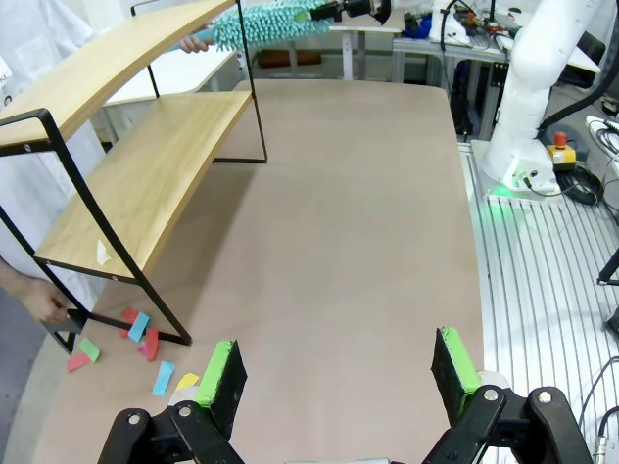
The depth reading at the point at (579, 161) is 88.4 cm.
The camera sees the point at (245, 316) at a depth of 48.3 cm.
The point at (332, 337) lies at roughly 45.4 cm from the camera.
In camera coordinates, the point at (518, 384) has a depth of 50.1 cm.
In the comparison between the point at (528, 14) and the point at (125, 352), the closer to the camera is the point at (125, 352).
